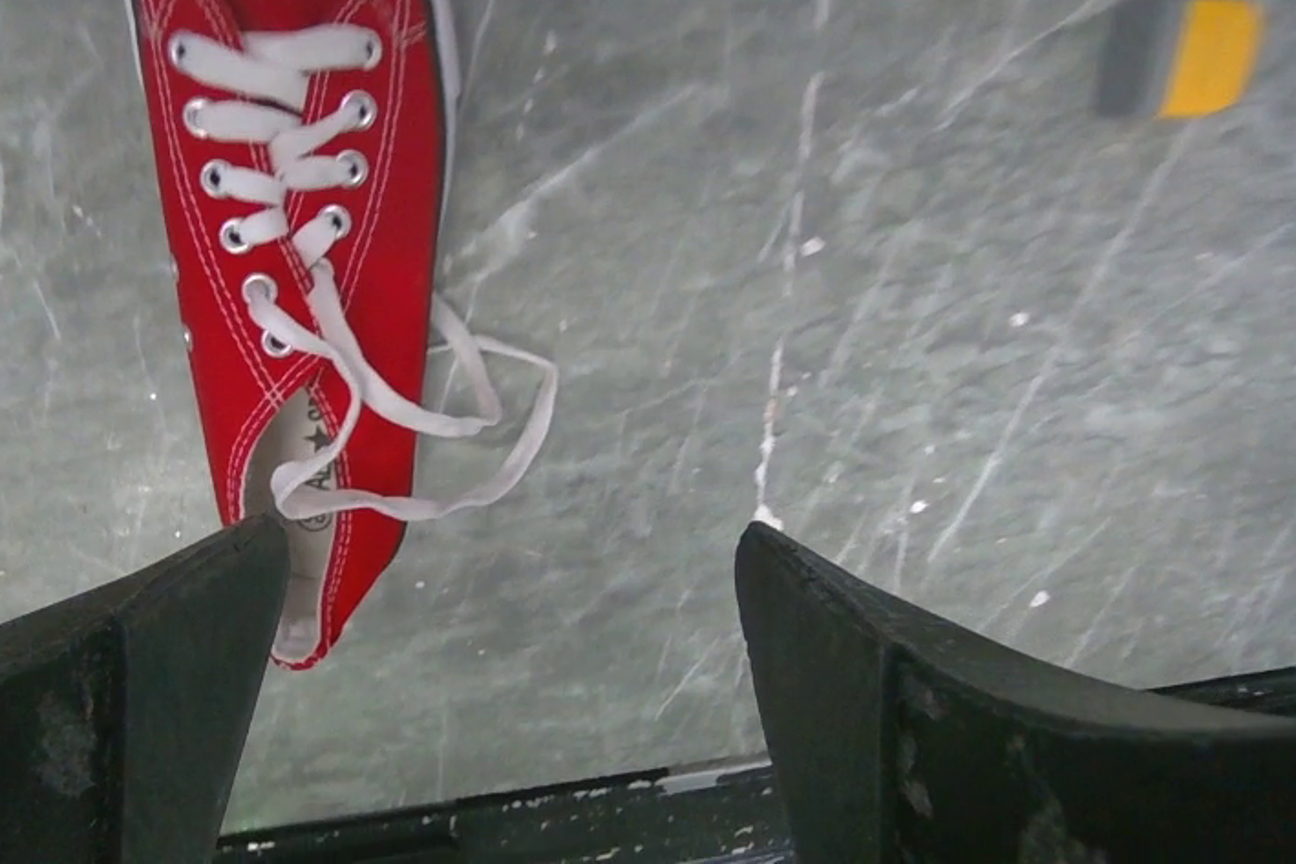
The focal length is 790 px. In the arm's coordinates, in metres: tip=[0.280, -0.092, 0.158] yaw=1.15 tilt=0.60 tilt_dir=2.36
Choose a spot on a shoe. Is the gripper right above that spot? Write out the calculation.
Shoe: at (298, 77)
Where the gripper would land: (428, 345)
Error right in the picture ≈ -0.037 m
Error up in the picture ≈ 0.085 m
Picture right, in the arm's axes = (cos(yaw), sin(yaw)) = (cos(1.15), sin(1.15)) = (0.408, 0.913)
Picture up, in the arm's axes = (-sin(yaw), cos(yaw)) = (-0.913, 0.408)
Move = error right · picture right + error up · picture up = -0.037 · (0.408, 0.913) + 0.085 · (-0.913, 0.408) = (-0.093, 0.001) m
New position = tip + move = (0.280, -0.092) + (-0.093, 0.001) = (0.187, -0.091) m
Length of the move = √((-0.093)² + 0.001²) = 0.093 m
Lined up (within 0.02 m)? 0.093 ≥ 0.02, so no
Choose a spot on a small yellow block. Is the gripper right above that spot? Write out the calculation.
Small yellow block: at (1179, 52)
Where the gripper would land: (428, 345)
Error right in the picture ≈ 0.283 m
Error up in the picture ≈ 0.107 m
Picture right, in the arm's axes = (cos(yaw), sin(yaw)) = (cos(1.15), sin(1.15)) = (0.408, 0.913)
Picture up, in the arm's axes = (-sin(yaw), cos(yaw)) = (-0.913, 0.408)
Move = error right · picture right + error up · picture up = 0.283 · (0.408, 0.913) + 0.107 · (-0.913, 0.408) = (0.018, 0.302) m
New position = tip + move = (0.280, -0.092) + (0.018, 0.302) = (0.298, 0.210) m
Length of the move = √(0.018² + 0.302²) = 0.303 m
Lined up (within 0.02 m)? 0.303 ≥ 0.02, so no
